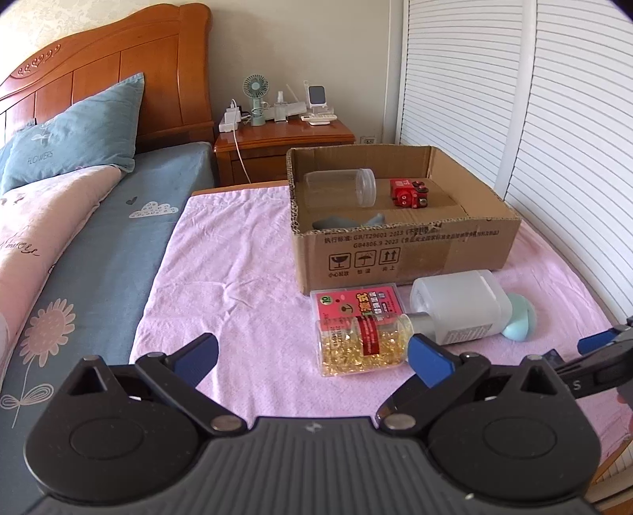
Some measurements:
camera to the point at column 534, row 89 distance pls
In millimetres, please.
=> The camera is 434 millimeters from the point at column 534, row 89.
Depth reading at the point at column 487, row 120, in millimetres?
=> Around 674 millimeters.
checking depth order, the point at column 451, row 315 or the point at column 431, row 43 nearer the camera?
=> The point at column 451, row 315 is closer.
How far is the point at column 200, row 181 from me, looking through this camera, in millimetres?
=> 785 millimeters from the camera.
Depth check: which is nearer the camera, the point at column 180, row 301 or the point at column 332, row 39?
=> Closer: the point at column 180, row 301
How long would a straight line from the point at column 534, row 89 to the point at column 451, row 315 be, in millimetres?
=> ~629 millimeters
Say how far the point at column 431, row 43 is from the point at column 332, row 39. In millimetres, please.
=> I'd say 433 millimeters.
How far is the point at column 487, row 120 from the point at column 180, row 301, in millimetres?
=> I'd say 886 millimeters.
